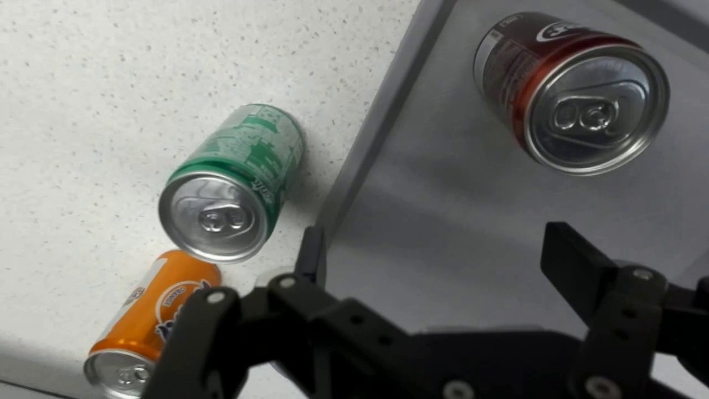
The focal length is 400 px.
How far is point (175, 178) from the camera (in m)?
0.189
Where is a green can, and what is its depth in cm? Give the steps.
Position in the image: (222, 198)
Edge pixels: (187, 158), (282, 205)
Size in pixels = sqrt((282 - 187)^2 + (205 - 158)^2) = 106 px
Physical size: about 5.1 cm
Depth = focal length * physical size / size in pixels = 400 * 5.1 / 106 = 19.2 cm
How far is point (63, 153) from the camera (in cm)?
30.0
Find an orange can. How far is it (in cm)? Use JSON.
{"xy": [124, 353], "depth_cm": 25.3}
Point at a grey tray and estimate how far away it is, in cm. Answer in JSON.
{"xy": [441, 204], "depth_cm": 30.5}
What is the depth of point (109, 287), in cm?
36.6
